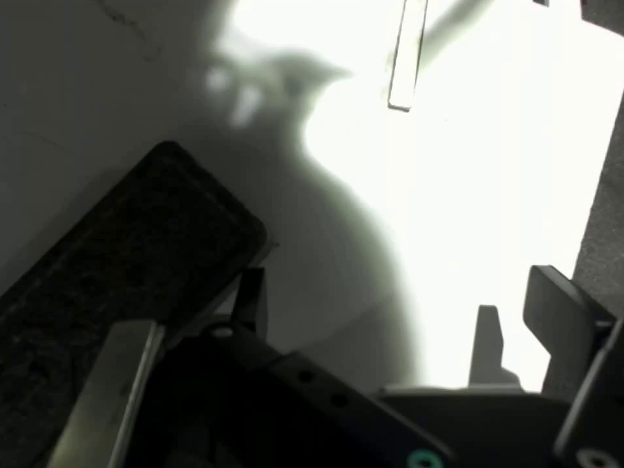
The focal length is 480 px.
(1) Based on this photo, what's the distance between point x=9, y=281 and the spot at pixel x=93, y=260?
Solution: about 3.9 centimeters
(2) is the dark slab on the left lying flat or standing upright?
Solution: It looks to be lying flat.
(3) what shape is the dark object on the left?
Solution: Rectangular with rounded corners
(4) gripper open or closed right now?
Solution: The gripper is open, with a wide gap between its fingers.
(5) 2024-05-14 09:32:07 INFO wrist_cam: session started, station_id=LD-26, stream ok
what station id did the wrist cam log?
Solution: The logged station id is LD-26.
